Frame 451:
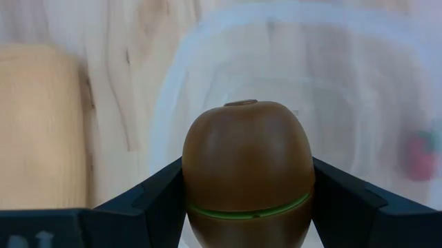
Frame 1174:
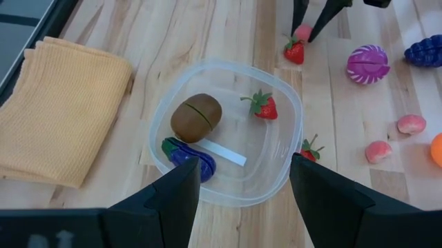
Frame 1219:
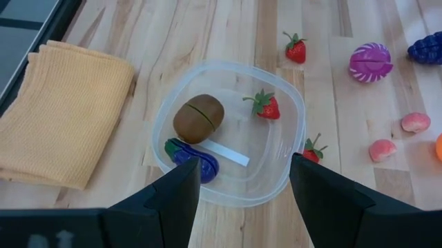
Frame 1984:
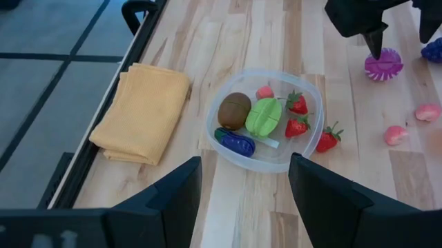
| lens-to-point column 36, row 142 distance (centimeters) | 148.7 |
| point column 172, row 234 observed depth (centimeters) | 6.6 |
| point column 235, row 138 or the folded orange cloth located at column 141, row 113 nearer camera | point column 235, row 138 |
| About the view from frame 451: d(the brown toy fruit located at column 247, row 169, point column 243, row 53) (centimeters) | 11.7 |
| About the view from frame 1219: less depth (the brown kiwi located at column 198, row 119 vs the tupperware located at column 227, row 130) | brown kiwi |
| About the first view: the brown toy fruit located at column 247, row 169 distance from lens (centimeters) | 7.0 |
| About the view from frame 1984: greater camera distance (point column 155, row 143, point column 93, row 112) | point column 93, row 112 |
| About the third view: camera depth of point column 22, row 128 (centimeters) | 26.8 |
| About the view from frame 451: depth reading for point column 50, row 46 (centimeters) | 15.9 |
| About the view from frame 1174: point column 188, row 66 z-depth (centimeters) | 35.1 |
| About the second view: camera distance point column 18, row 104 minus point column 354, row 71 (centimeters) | -4.8 |
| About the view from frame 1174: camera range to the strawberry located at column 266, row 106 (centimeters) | 29.1 |
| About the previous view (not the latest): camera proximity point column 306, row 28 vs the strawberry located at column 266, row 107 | strawberry located at column 266, row 107 |
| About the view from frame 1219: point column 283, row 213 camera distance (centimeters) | 26.8 |
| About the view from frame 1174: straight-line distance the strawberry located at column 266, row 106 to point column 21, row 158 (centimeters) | 29.0 |
